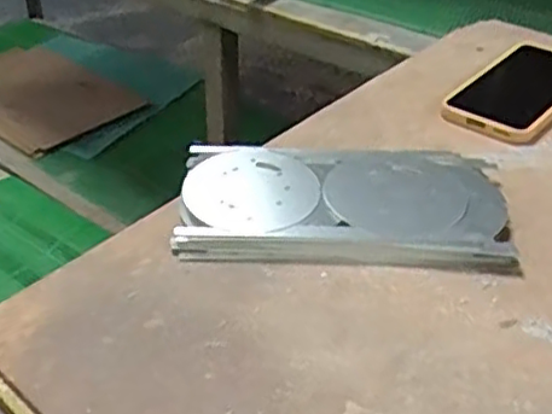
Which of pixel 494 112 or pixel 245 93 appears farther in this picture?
pixel 245 93

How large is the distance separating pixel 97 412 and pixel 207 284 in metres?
0.113

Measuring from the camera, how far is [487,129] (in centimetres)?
62.1

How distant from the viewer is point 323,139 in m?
0.618

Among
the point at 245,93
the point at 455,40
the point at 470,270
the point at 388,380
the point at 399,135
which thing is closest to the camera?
the point at 388,380

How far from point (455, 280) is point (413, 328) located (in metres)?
0.052

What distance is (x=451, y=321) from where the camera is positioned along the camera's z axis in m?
0.460

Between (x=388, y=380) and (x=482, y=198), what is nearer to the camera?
(x=388, y=380)

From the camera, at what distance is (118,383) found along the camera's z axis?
1.364 feet

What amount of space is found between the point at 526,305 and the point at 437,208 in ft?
0.271

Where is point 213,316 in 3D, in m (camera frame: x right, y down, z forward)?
(-0.038, 0.066, 0.456)

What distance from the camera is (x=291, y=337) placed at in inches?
17.49

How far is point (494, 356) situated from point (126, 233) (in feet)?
0.809

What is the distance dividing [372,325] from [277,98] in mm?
666

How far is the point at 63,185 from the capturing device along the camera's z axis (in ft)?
6.337

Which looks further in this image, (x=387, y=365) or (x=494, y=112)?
(x=494, y=112)

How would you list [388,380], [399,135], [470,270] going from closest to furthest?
[388,380] → [470,270] → [399,135]

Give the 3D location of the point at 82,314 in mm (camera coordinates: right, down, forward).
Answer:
(-119, 66, 458)

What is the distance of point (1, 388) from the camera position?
0.418 m

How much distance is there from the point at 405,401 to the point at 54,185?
163.5 cm

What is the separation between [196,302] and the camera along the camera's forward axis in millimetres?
467

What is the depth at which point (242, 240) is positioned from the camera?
496 millimetres

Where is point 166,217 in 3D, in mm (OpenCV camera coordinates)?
(-77, 8, 523)
